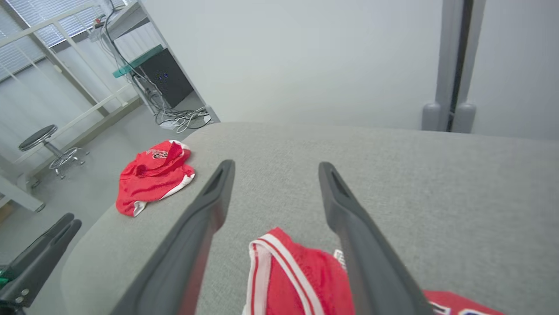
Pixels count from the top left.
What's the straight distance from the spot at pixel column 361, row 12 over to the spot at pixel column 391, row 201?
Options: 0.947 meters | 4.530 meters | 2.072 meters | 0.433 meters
0.433 meters

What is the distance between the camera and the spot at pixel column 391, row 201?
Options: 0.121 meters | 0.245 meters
0.245 meters

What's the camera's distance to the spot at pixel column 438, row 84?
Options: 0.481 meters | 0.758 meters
0.481 meters

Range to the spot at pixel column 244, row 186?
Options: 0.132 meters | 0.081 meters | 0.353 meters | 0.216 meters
0.353 meters

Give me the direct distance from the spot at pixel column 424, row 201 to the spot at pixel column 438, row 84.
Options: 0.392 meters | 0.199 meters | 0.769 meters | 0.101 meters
0.392 meters

